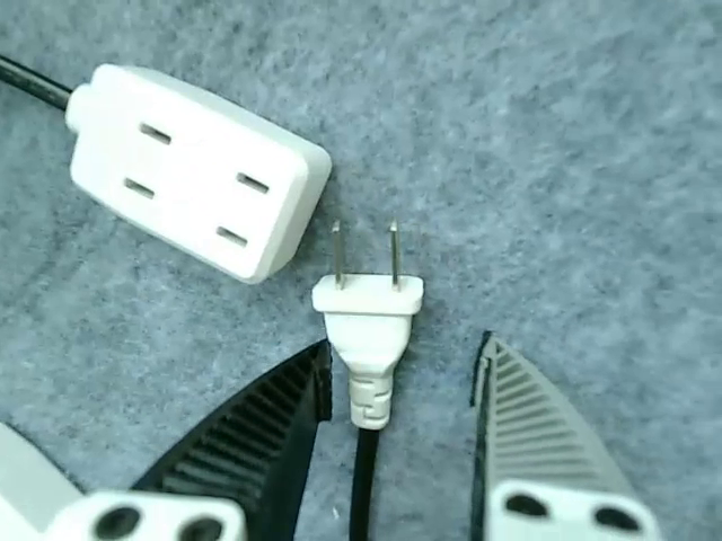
- Depth reading at the white two-prong plug seen at (369, 312)?
- The white two-prong plug seen at (369, 312) is at a depth of 0.116 metres.
- What depth would a depth sensor at the camera report for point (64, 346)?
- Point (64, 346) lies at roughly 0.151 metres from the camera.
- Give me the range from the camera to the white outlet block seen at (194, 169).
- In this image, the depth of the white outlet block seen at (194, 169) is roughly 0.102 metres.
- What is the Euclidean distance between point (344, 277) and the white two-prong plug seen at (369, 312)?
- Measured in 3D, the distance from point (344, 277) to the white two-prong plug seen at (369, 312) is 0.011 metres.
- Give me the depth of point (539, 307).
- The camera sees point (539, 307) at a depth of 0.117 metres.
- Distance of point (539, 307) relative to the white outlet block seen at (194, 169)?
- The distance from the white outlet block seen at (194, 169) to point (539, 307) is 0.081 metres.
- Camera distance of point (23, 136)?
- Judging by eye, point (23, 136) is 0.130 metres from the camera.
